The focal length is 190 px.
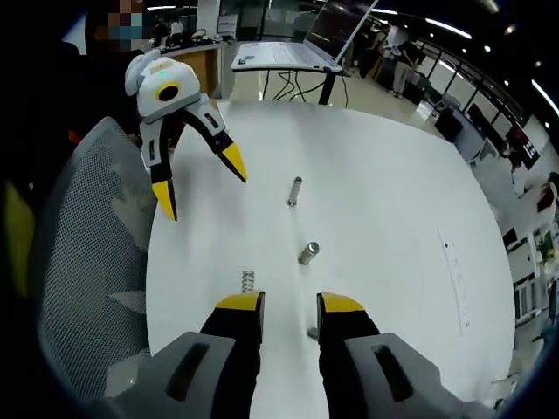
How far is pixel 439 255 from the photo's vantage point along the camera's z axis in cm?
29.0

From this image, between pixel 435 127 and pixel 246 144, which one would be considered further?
pixel 435 127

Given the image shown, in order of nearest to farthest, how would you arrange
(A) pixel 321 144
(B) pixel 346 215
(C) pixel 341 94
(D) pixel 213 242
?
(D) pixel 213 242
(B) pixel 346 215
(A) pixel 321 144
(C) pixel 341 94

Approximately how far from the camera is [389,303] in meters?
0.23

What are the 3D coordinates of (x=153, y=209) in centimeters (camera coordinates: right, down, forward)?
(-23.5, -0.5, 26.5)

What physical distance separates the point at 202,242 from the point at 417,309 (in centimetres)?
37.2

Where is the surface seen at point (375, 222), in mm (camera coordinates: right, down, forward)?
(158, 16, 306)

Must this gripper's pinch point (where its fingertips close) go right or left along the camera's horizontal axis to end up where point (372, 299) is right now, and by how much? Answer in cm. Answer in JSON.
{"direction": "right", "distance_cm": 12.4}

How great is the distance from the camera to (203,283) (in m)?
0.22

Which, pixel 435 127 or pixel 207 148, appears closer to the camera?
pixel 207 148

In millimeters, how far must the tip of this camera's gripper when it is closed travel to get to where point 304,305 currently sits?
116

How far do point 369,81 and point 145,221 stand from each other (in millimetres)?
4833

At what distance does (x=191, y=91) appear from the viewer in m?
0.16

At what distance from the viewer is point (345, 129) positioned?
0.44 m

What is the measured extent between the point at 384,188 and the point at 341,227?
157mm

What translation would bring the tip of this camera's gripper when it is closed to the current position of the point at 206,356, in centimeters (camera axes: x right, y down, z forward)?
(-3.3, -1.1, -7.9)

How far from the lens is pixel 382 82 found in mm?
3068

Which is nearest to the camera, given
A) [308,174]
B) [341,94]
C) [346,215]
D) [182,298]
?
[182,298]

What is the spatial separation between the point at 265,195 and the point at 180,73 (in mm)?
222

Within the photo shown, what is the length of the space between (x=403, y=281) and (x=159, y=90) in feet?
1.39

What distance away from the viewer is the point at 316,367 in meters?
0.18

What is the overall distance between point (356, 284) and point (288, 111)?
444 mm

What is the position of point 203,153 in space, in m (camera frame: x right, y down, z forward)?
(-0.168, -0.121, 0.334)

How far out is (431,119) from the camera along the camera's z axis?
9.776 feet

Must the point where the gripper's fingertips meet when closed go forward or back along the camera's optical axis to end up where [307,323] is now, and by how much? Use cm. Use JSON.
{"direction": "forward", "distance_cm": 8.5}

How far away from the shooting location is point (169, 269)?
0.22 m

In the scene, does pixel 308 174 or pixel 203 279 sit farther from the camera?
pixel 308 174
